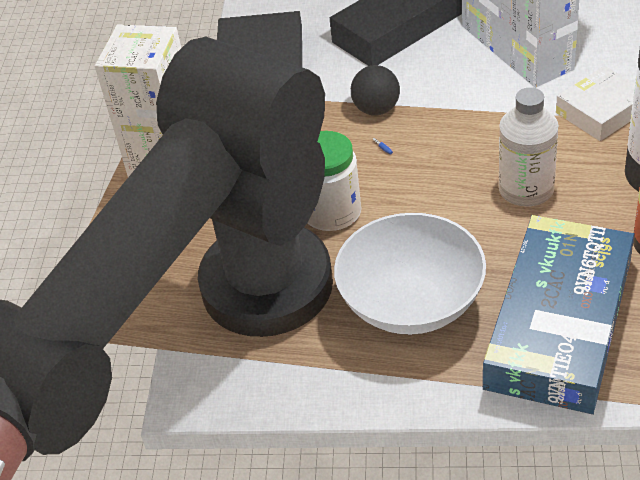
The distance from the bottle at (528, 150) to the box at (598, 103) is eighteen centimetres.
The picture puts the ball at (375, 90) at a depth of one hundred forty centimetres.
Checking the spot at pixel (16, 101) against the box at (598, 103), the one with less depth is the box at (598, 103).
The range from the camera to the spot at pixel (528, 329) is one hundred thirteen centimetres.
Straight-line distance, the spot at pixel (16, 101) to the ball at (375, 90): one hundred fifty-seven centimetres.
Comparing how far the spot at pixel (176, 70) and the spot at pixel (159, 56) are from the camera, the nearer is the spot at pixel (176, 70).
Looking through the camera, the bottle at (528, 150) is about one hundred twenty-five centimetres away.
